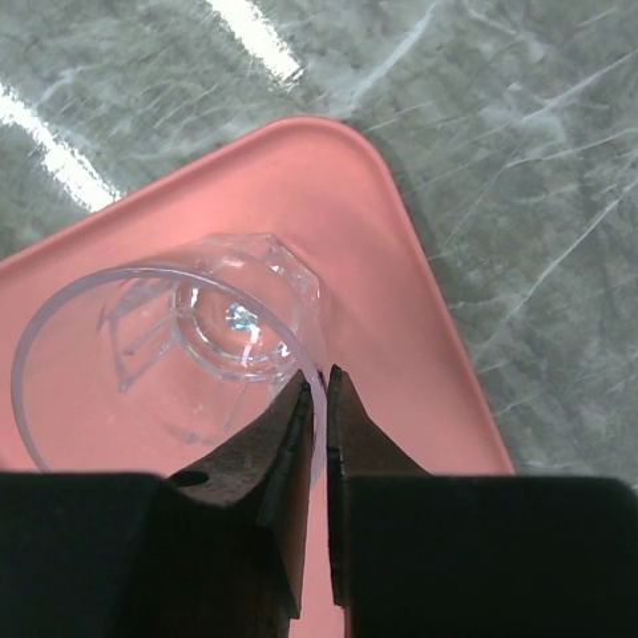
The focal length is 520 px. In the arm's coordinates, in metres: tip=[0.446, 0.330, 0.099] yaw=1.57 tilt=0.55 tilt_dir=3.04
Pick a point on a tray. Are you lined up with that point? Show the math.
Tray: pixel (305, 180)
Going straight down, the gripper lands at: (317, 301)
Gap right in the picture ≈ -0.004 m
Gap up in the picture ≈ 0.050 m
Picture right, in the arm's axes = (cos(yaw), sin(yaw)) = (cos(1.57), sin(1.57)) = (0.001, 1.000)
Picture up, in the arm's axes = (-sin(yaw), cos(yaw)) = (-1.000, 0.001)
Move = gap right × picture right + gap up × picture up = -0.004 × (0.001, 1.000) + 0.050 × (-1.000, 0.001) = (-0.050, -0.004) m
New position = tip + move = (0.446, 0.330) + (-0.050, -0.004) = (0.396, 0.326) m
Distance to move = √((-0.050)² + (-0.004)²) = 0.050 m
Lined up (within 0.02 m)? 0.050 ≥ 0.02, so no
